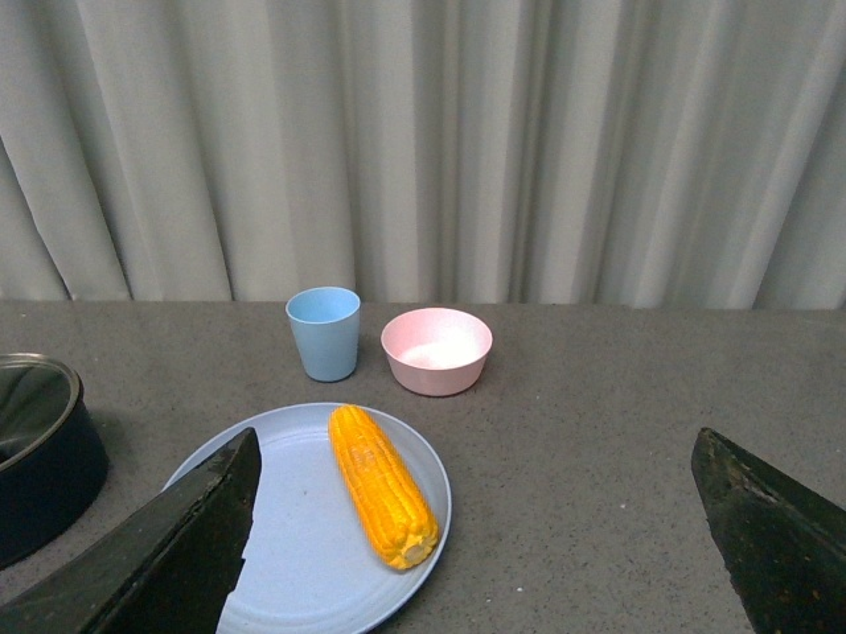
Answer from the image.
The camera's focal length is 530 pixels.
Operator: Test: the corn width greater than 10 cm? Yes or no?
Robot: No.
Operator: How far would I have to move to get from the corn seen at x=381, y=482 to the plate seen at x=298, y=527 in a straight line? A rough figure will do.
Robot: They're about 8 cm apart.
